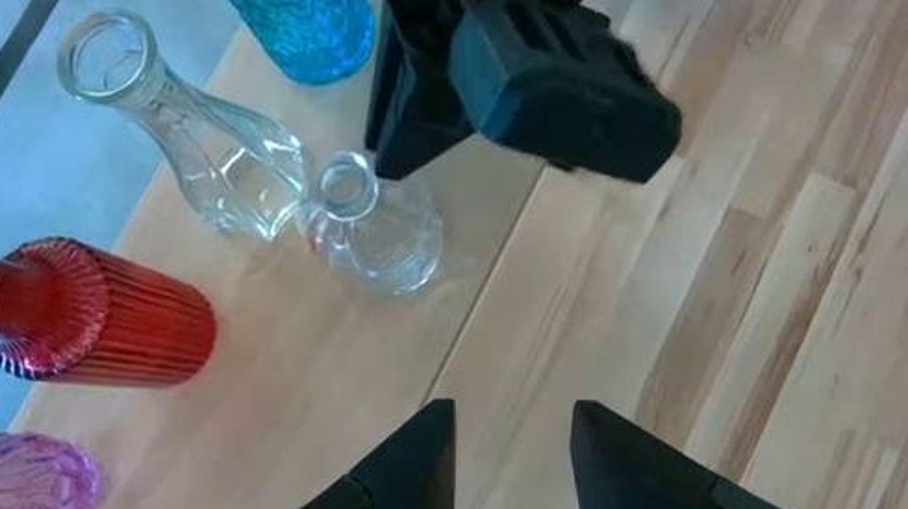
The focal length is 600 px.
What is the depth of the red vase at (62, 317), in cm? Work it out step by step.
True span ≈ 5.6 cm
Endpoints: (58, 379), (68, 239)
Span in pixels = sqrt((68 - 58)^2 + (379 - 239)^2) = 140 px
Depth = focal length * true span / span in pixels = 600 * 5.6 / 140 = 24.0 cm
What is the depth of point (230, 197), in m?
0.310
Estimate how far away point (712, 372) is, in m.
0.434
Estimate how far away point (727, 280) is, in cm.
44.3
